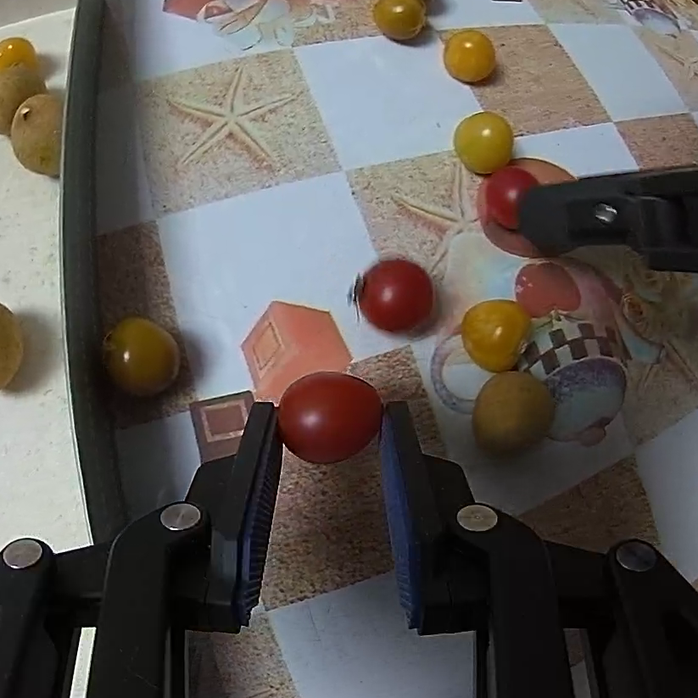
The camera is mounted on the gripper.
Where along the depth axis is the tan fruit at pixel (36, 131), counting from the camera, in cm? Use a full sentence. Measured from the camera, the tan fruit at pixel (36, 131) is 14.4 cm away.
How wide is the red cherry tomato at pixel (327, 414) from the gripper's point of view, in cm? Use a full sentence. The breadth of the red cherry tomato at pixel (327, 414) is about 2.3 cm.
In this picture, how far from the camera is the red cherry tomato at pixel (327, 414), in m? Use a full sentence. From the viewpoint of this photo, the red cherry tomato at pixel (327, 414) is 0.110 m away.
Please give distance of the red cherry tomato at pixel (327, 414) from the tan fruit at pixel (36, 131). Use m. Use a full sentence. The vector from the red cherry tomato at pixel (327, 414) to the tan fruit at pixel (36, 131) has a length of 0.126 m.
